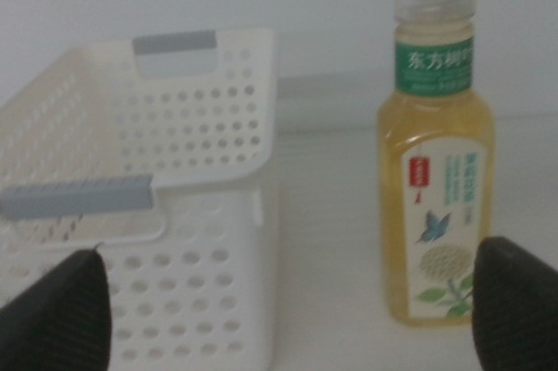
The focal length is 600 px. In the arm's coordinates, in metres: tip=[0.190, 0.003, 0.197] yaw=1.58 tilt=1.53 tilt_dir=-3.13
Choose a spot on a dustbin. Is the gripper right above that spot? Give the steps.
Dustbin: at (114, 206)
Going straight down, the gripper lands: below the picture
Error right in the picture ≈ -0.081 m
Error up in the picture ≈ 0.139 m
Picture right, in the arm's axes = (cos(yaw), sin(yaw)) = (cos(1.58), sin(1.58)) = (-0.009, 1.000)
Picture up, in the arm's axes = (-sin(yaw), cos(yaw)) = (-1.000, -0.009)
Move = error right · picture right + error up · picture up = -0.081 · (-0.009, 1.000) + 0.139 · (-1.000, -0.009) = (-0.138, -0.082) m
New position = tip + move = (0.190, 0.003) + (-0.138, -0.082) = (0.052, -0.079) m
Length of the move = √((-0.138)² + (-0.082)²) = 0.161 m
Lined up (within 0.02 m)? 0.161 ≥ 0.02, so no
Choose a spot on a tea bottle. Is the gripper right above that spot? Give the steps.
Tea bottle: at (435, 160)
Going straight down, the gripper lands: below the picture
Error right in the picture ≈ 0.075 m
Error up in the picture ≈ 0.177 m
Picture right, in the arm's axes = (cos(yaw), sin(yaw)) = (cos(1.58), sin(1.58)) = (-0.009, 1.000)
Picture up, in the arm's axes = (-sin(yaw), cos(yaw)) = (-1.000, -0.009)
Move = error right · picture right + error up · picture up = 0.075 · (-0.009, 1.000) + 0.177 · (-1.000, -0.009) = (-0.178, 0.073) m
New position = tip + move = (0.190, 0.003) + (-0.178, 0.073) = (0.012, 0.076) m
Length of the move = √((-0.178)² + 0.073²) = 0.192 m
Lined up (within 0.02 m)? 0.192 ≥ 0.02, so no
